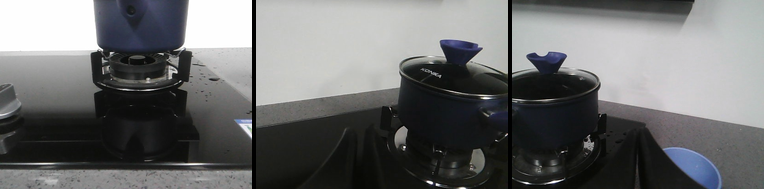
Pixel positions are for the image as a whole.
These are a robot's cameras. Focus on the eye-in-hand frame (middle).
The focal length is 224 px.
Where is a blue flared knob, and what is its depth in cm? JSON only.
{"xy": [459, 51], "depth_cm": 32.7}
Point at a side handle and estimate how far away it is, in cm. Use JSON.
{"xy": [496, 114], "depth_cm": 26.6}
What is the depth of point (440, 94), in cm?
28.5
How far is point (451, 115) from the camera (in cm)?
28.8
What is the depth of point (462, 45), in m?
0.350
